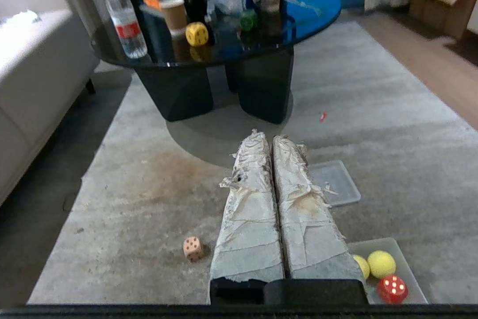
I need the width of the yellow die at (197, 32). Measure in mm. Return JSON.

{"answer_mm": 65}

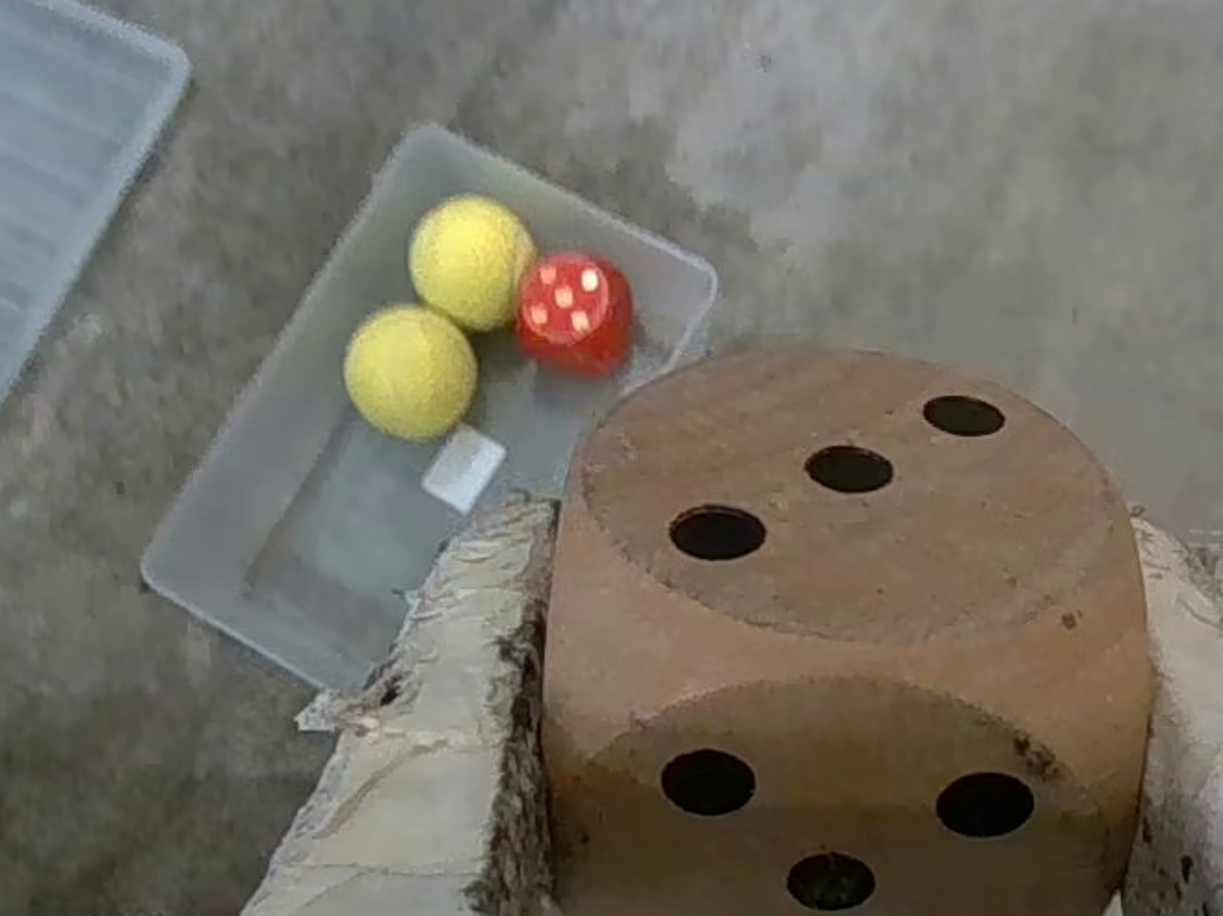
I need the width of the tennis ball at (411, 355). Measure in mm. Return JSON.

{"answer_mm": 66}

